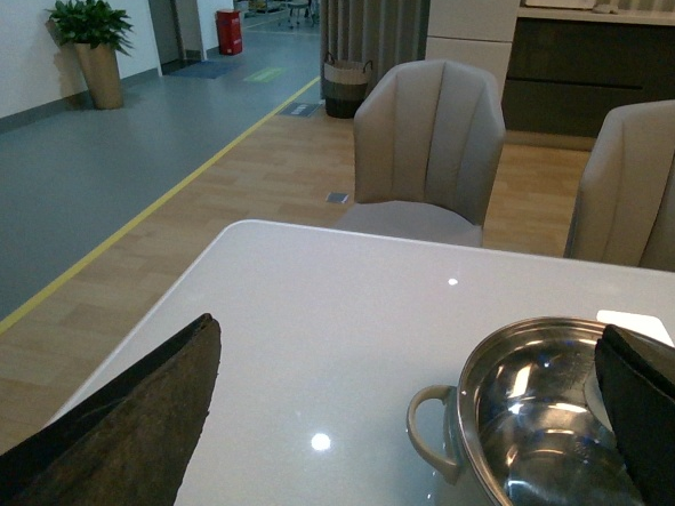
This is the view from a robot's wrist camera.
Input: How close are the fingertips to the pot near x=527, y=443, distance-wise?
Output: 37.3 centimetres
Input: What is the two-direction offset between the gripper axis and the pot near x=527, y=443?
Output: 13.8 centimetres right, then 29.5 centimetres down
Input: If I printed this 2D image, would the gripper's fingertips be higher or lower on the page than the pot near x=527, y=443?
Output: higher
